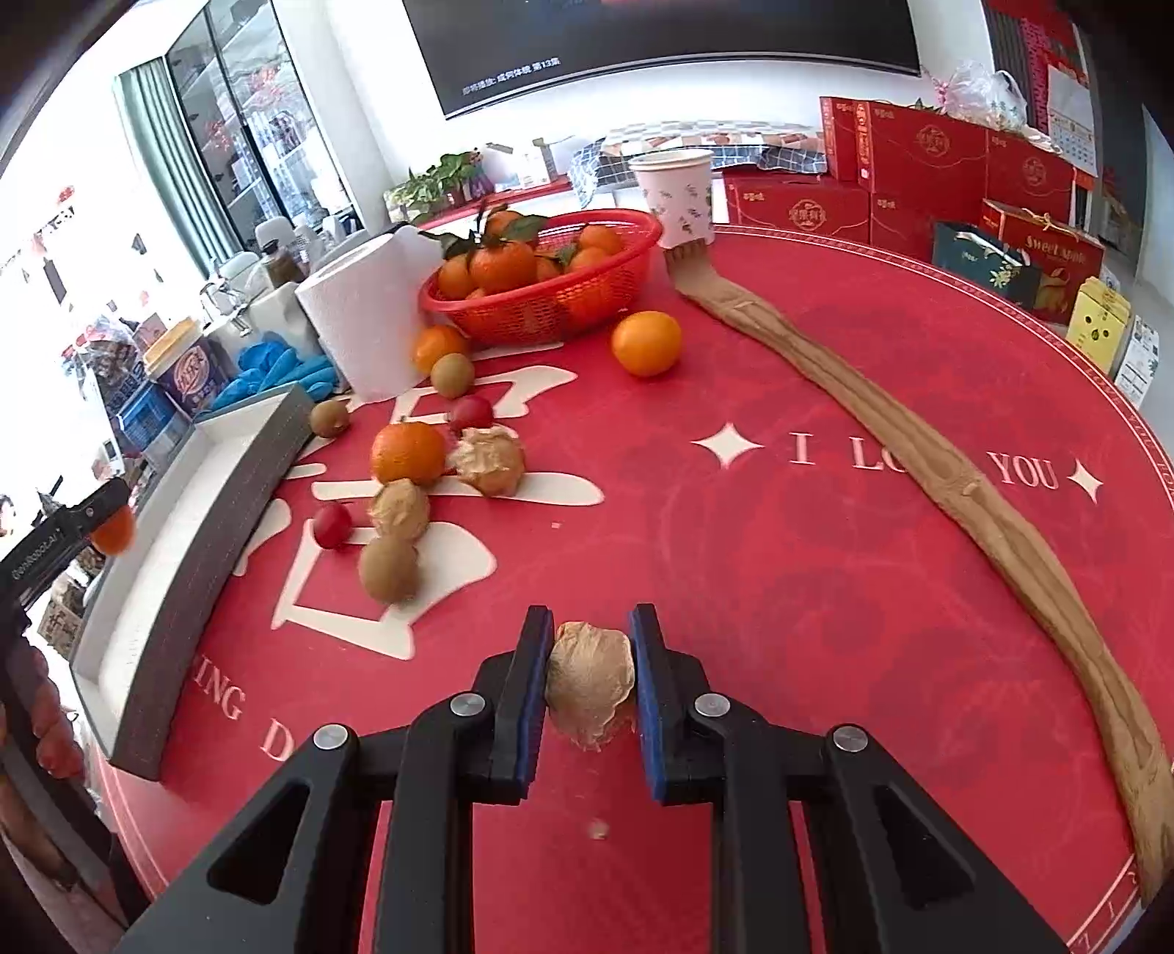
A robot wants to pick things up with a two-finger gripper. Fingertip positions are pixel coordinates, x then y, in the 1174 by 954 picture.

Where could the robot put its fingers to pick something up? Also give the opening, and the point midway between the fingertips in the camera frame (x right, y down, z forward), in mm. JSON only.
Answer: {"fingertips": [[599, 393], [696, 333]], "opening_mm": 69, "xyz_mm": [30, -72, 222]}

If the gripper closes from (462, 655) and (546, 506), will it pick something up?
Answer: No

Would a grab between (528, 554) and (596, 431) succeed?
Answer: No

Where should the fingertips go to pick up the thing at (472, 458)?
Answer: [[457, 504], [536, 448]]

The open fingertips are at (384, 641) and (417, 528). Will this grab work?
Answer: No

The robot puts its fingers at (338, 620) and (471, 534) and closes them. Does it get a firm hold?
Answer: Yes

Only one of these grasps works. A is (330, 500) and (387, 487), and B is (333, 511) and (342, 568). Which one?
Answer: B

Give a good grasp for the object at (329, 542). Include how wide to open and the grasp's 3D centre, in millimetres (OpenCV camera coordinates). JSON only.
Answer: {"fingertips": [[310, 567], [368, 503]], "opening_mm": 45, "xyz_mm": [-126, 16, 200]}

